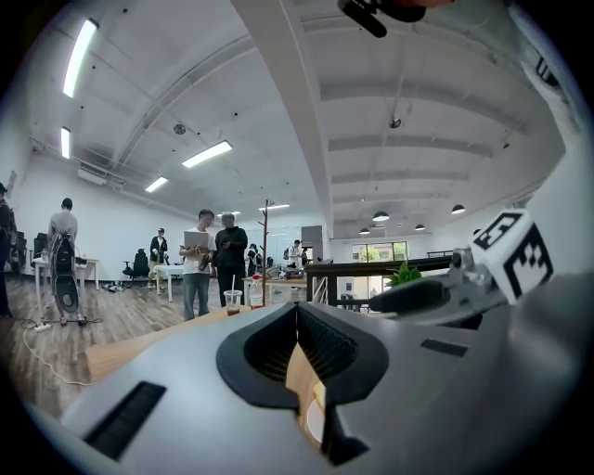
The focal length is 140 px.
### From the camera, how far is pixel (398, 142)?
About 278.7 cm.

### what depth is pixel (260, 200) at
Around 641.4 cm.

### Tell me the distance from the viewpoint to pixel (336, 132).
277.4 cm from the camera.

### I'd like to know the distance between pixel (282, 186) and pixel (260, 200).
Just about 173.1 cm.

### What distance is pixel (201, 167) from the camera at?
That's 358.4 cm.

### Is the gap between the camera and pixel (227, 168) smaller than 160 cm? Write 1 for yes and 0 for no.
0

